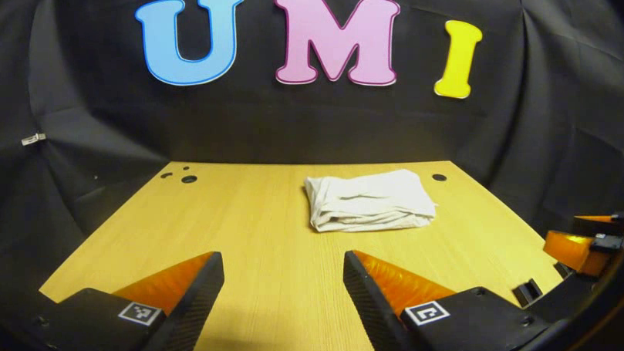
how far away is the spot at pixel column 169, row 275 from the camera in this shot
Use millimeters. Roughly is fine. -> Close to 114 millimetres.
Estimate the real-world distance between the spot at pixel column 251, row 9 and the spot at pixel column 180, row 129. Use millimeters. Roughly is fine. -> Somewhere around 488 millimetres.
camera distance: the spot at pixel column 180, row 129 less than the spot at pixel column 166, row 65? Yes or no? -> No
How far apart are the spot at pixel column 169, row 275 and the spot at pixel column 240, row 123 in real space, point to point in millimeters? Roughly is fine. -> About 670 millimetres apart.
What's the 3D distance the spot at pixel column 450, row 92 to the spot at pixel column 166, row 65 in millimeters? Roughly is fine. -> Just about 883 millimetres.
